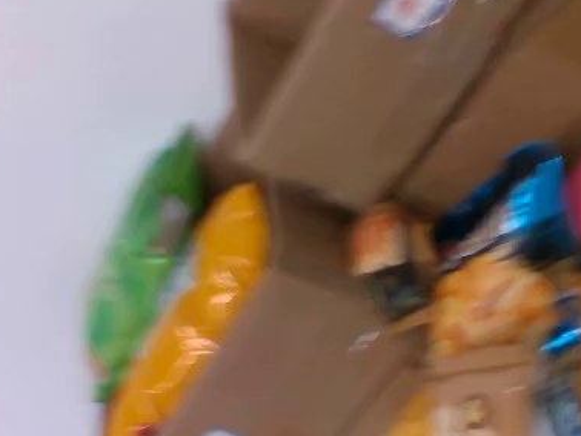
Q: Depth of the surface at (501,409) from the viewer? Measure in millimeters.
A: 459 millimeters
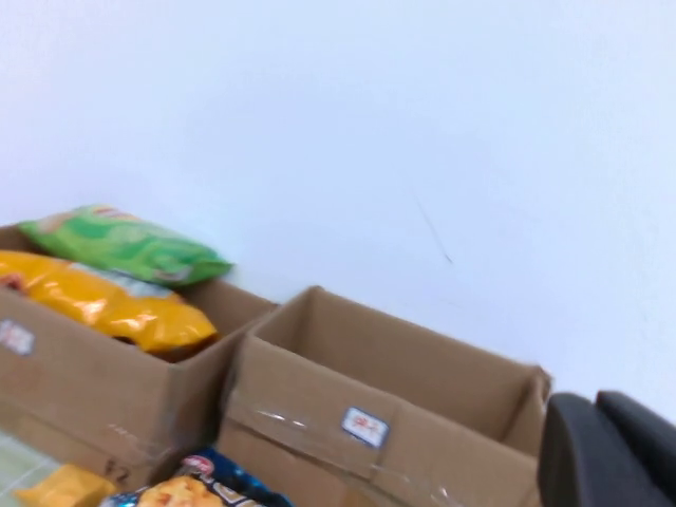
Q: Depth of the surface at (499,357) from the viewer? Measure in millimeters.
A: 698 millimeters
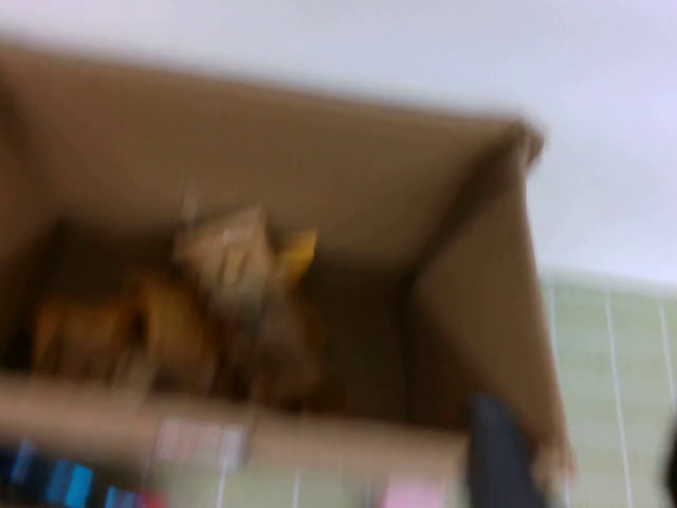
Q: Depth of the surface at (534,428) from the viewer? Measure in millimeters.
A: 296 millimeters
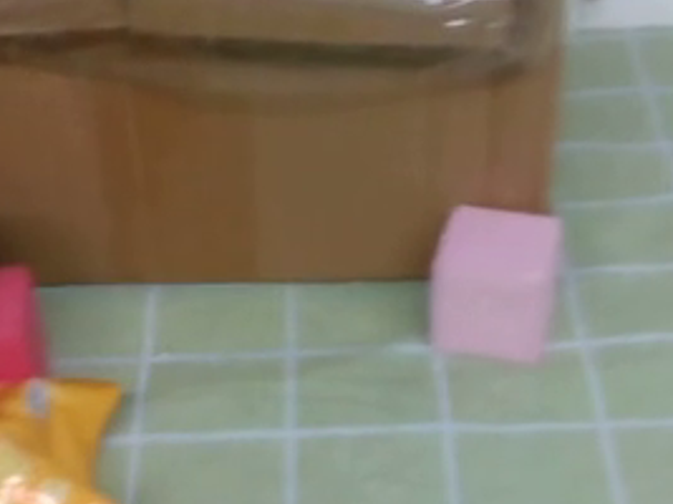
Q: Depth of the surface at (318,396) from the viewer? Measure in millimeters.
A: 509 millimeters
